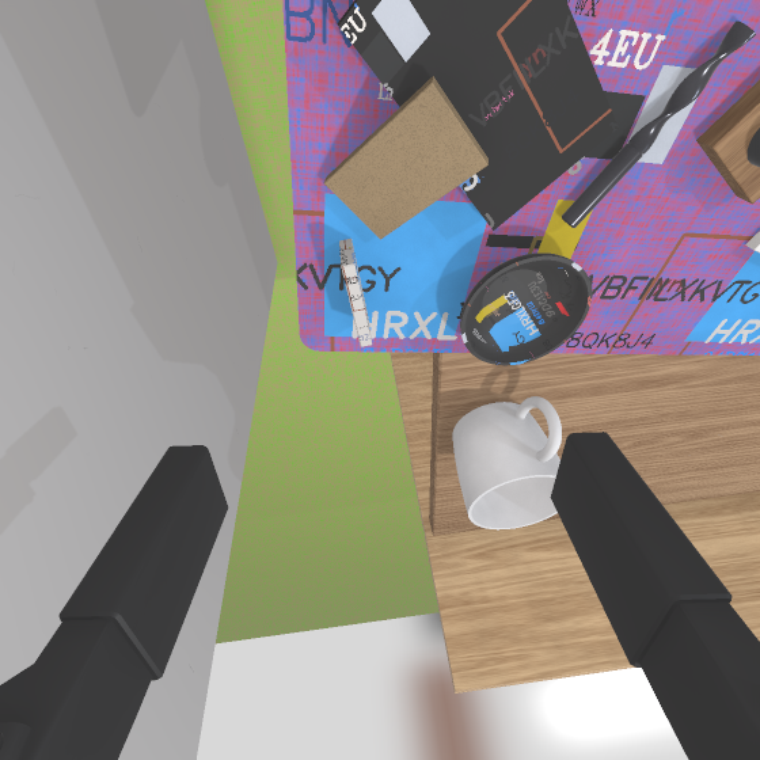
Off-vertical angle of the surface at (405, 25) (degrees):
90°
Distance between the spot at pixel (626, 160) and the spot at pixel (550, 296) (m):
0.096 m
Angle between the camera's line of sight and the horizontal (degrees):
46°
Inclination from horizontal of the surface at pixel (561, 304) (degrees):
41°
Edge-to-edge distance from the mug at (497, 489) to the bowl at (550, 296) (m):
0.044 m
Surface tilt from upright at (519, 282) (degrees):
90°
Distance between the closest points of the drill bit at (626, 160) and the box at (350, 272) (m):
0.138 m
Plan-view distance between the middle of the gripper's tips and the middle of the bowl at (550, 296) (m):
0.144 m
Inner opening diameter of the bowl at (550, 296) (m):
0.088 m
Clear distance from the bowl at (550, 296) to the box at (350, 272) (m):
0.065 m
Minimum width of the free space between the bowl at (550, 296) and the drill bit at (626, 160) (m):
0.019 m
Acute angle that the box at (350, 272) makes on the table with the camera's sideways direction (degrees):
81°
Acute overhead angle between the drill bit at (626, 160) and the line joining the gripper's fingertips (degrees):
56°
